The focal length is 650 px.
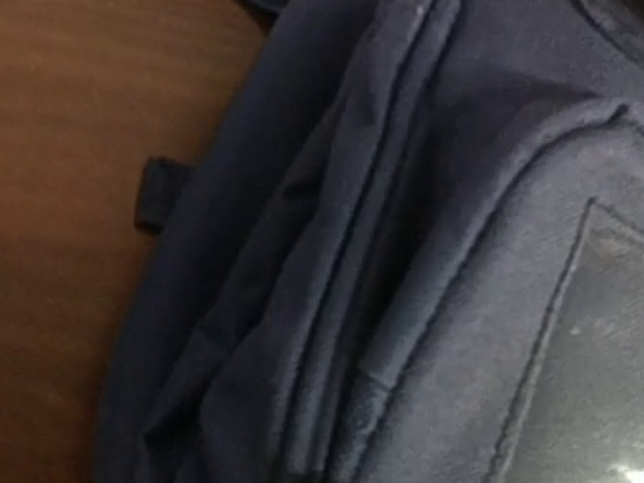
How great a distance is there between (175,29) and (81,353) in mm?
141

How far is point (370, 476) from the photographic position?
0.098 metres

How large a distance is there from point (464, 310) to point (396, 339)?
0.016 metres

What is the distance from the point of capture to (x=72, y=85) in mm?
206

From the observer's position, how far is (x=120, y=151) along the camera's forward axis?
0.204 meters

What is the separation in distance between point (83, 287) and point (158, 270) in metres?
0.024

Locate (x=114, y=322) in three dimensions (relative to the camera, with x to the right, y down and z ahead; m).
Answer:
(-0.058, 0.023, 0.175)

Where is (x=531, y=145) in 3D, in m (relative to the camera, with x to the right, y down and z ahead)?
(0.039, -0.018, 0.116)

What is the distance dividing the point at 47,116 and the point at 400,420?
155mm

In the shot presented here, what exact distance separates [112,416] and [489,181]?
10.7cm

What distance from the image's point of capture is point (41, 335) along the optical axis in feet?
0.530

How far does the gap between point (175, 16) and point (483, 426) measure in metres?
0.205

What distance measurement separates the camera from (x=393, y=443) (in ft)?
0.328

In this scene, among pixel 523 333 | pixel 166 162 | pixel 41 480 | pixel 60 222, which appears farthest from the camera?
pixel 166 162

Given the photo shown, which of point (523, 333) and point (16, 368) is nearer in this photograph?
point (523, 333)

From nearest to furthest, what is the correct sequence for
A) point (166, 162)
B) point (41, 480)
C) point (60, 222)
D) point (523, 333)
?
point (523, 333)
point (41, 480)
point (60, 222)
point (166, 162)

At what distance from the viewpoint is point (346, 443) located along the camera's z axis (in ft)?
0.316

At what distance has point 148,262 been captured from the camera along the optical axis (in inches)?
6.98

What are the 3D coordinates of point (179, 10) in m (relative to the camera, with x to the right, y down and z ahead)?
(-0.059, -0.096, 0.253)

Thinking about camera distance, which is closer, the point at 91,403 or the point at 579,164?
the point at 579,164

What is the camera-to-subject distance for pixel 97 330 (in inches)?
6.73

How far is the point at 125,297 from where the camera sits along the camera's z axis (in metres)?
0.181
